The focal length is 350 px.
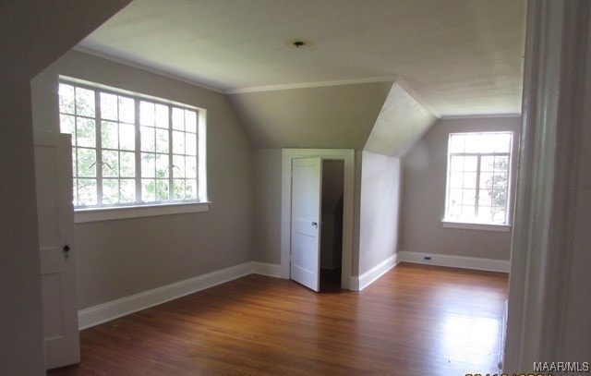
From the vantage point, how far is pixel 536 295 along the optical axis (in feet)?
1.31

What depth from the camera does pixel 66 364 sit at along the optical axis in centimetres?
278

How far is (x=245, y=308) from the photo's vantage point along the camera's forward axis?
13.4 ft

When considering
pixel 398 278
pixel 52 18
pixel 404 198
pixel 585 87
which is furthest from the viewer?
pixel 404 198

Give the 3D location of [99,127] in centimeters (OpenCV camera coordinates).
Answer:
(-197, -60, 351)

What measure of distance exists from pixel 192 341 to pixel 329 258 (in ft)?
11.1

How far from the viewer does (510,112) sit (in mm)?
5688

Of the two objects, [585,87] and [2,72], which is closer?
[585,87]

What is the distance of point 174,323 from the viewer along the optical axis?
3.60 m

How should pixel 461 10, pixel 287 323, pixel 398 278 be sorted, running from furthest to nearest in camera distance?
pixel 398 278
pixel 287 323
pixel 461 10

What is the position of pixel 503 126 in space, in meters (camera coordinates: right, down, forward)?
(3.51, -1.04, 5.90)

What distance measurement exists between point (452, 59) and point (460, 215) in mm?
4044

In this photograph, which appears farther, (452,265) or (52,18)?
(452,265)

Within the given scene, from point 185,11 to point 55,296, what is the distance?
2.36 meters

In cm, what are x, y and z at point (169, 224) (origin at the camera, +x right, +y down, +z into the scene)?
(-151, 44, 419)

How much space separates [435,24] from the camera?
241cm

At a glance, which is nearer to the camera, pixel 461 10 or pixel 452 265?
pixel 461 10

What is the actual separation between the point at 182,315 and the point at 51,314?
1351 mm

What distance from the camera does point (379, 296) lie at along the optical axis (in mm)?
4641

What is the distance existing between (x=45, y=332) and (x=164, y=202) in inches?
72.4

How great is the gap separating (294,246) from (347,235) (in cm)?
87

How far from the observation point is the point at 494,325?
3787 mm

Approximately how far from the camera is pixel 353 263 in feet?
16.1
